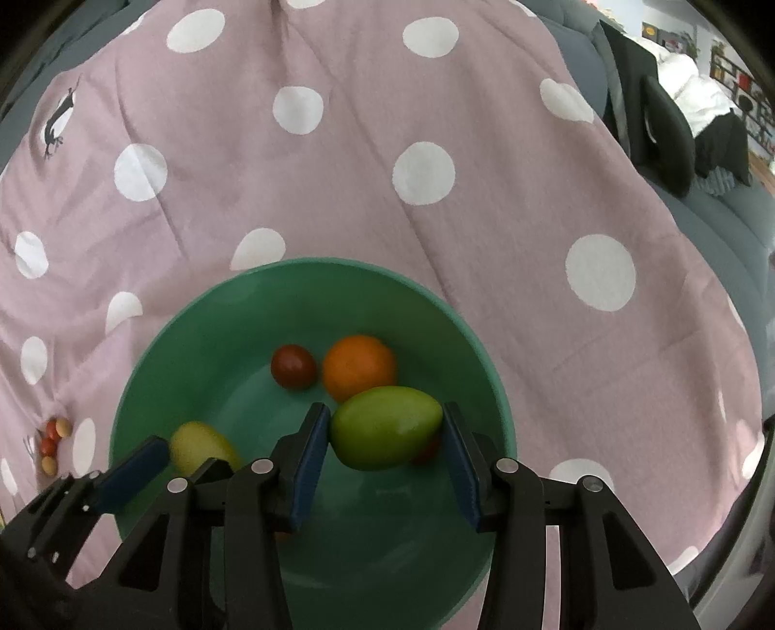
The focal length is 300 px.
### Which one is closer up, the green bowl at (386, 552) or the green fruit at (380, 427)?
It looks like the green fruit is nearer.

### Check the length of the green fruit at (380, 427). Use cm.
Probably 4.4 centimetres.

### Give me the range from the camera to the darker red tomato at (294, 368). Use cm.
That's 18.7 centimetres.

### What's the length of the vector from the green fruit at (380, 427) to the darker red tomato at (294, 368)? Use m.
approx 0.102 metres

